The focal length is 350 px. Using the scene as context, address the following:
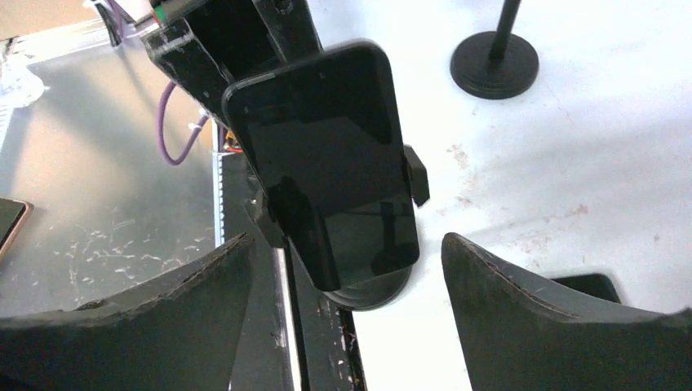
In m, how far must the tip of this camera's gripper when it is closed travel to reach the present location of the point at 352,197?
0.036

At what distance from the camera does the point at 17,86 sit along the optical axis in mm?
576

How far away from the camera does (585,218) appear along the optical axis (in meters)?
0.373

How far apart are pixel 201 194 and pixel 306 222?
0.309 meters

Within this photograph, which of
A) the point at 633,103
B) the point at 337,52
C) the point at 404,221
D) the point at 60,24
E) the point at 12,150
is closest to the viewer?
the point at 337,52

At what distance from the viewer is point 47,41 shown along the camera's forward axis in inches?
25.08

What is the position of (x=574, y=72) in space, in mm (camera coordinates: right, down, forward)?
(297, -163, 458)

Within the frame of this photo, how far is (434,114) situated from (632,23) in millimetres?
313

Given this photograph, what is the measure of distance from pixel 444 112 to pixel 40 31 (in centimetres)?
75.8

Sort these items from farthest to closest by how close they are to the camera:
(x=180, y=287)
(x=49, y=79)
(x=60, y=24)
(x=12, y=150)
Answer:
(x=60, y=24), (x=49, y=79), (x=12, y=150), (x=180, y=287)

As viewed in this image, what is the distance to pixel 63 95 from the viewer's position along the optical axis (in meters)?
0.568

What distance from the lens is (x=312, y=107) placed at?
0.152 meters

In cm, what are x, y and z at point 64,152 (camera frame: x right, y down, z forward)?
(-41.8, -6.4, 51.0)

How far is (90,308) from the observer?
0.074 metres

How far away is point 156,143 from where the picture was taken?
494 millimetres

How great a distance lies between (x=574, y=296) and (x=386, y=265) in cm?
13.9

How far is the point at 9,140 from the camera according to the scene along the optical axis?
53.7 cm

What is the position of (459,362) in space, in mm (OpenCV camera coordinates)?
(105, 158, 330)

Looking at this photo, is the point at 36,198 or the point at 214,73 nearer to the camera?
the point at 214,73

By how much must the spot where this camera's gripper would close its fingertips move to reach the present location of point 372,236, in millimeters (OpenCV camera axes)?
(14, 5, 48)

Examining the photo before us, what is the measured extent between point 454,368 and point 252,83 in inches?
12.26

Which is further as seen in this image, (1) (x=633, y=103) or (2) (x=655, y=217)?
(1) (x=633, y=103)

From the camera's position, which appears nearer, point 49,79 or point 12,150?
point 12,150

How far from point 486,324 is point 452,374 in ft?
0.882

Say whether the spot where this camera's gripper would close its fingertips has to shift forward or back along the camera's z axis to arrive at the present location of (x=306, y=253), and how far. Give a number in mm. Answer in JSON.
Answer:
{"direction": "forward", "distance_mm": 48}

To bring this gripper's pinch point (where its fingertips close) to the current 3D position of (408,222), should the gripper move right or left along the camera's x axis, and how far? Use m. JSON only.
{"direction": "right", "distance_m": 0.034}

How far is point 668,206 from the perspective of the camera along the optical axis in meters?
0.367
